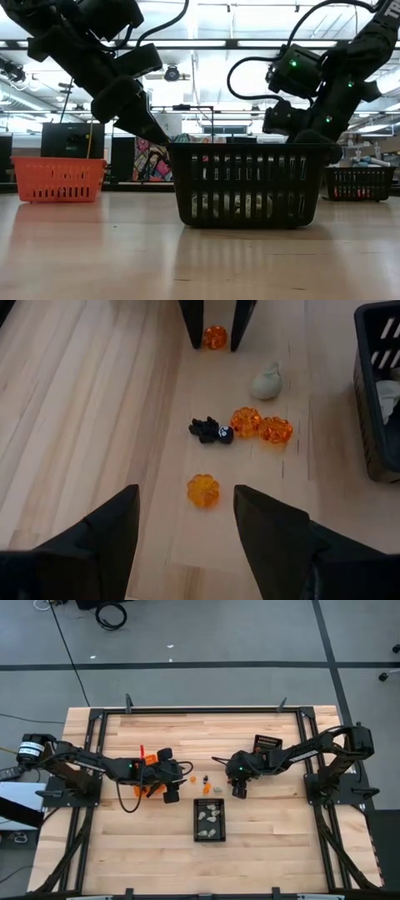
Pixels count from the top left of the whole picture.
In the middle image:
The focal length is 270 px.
Prompt: Compute the x-y correction (gripper frame, no approach) needed to point the gripper at the pumpkin near 214,337. Report lengths in mm. Use signs: + is right and up.
Response: [+33, +71]

Prompt: Quick check: fingertips to the black spider near 211,430, along the approach axis, how far, in mm?
Response: 105

Prompt: What side-to-side motion aligns the claw with the black spider near 211,430, in mm? Count right as positive.
Response: +22

